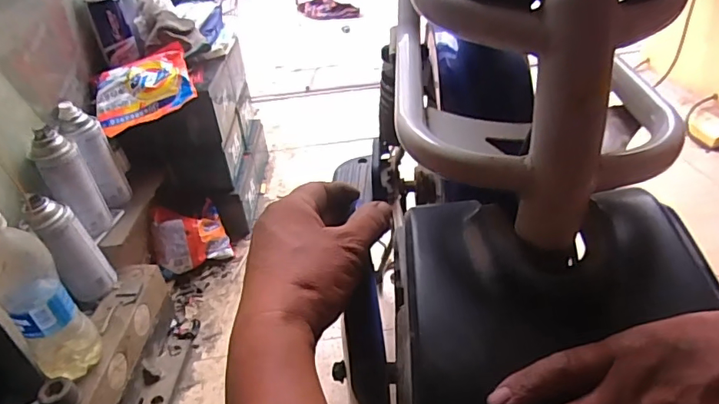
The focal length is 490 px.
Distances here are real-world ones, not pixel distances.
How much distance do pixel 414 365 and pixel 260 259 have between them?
11.2 centimetres

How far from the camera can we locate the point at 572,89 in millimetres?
256

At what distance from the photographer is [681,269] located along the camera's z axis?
314 millimetres

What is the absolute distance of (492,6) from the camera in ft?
0.890

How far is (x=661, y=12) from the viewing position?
27.0 centimetres

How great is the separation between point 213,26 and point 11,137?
43.9 cm

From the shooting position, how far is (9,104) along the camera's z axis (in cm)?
62.9

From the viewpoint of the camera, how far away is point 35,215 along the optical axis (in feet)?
1.994

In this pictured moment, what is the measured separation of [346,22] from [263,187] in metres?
1.672

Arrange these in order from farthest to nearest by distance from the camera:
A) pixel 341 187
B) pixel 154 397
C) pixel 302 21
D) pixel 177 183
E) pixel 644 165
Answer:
pixel 302 21, pixel 177 183, pixel 154 397, pixel 341 187, pixel 644 165

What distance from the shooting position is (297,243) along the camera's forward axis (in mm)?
303

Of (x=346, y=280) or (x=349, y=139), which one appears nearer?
(x=346, y=280)

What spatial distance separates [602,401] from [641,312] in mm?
76

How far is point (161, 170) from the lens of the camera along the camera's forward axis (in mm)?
860

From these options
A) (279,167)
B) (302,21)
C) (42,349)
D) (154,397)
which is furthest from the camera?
(302,21)

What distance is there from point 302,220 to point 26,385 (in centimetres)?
58.1

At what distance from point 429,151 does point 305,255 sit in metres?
0.101

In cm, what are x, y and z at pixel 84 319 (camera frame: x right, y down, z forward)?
(-33.2, 14.2, 59.4)

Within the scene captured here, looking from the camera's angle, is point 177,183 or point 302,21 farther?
point 302,21

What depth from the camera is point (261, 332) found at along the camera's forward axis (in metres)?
0.256

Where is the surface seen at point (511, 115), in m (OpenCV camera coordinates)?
(0.147, -0.083, 0.474)

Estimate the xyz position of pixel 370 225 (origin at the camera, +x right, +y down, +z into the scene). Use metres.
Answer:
(0.008, 0.016, 0.337)

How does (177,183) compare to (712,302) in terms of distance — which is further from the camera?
(177,183)
